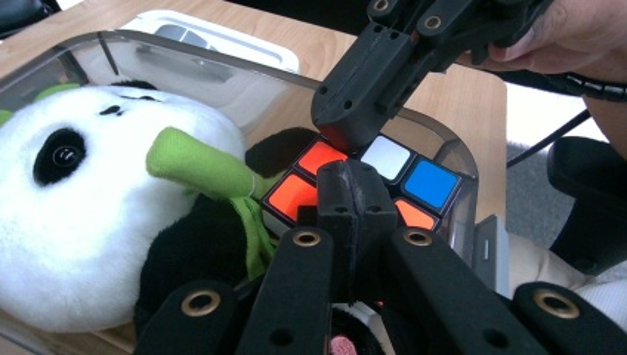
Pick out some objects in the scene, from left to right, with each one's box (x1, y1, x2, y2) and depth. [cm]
panda plush toy: [0, 81, 316, 333]; 12.6 cm
white plastic tray: [123, 10, 299, 74]; 42.5 cm
black chair: [547, 138, 627, 275]; 32.0 cm

